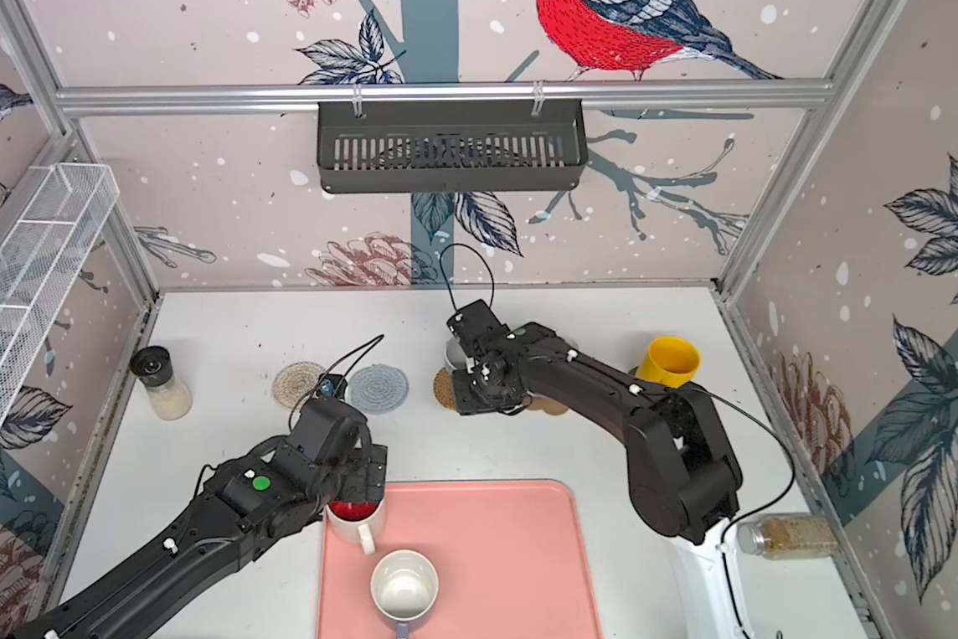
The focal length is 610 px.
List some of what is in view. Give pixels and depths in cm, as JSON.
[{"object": "white wire mesh basket", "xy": [74, 200], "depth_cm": 93.8}, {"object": "white mug purple handle", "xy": [404, 586], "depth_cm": 84.6}, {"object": "clear jar with grains", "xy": [795, 536], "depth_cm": 85.0}, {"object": "black hanging basket", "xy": [447, 148], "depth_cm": 107.3}, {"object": "black-lid spice jar", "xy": [151, 366], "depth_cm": 97.4}]
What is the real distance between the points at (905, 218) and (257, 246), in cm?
103.9
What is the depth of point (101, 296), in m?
1.130
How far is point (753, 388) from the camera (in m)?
1.087
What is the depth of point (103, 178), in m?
0.899
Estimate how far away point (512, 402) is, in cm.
91.6
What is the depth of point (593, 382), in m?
0.646
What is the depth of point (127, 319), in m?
1.231
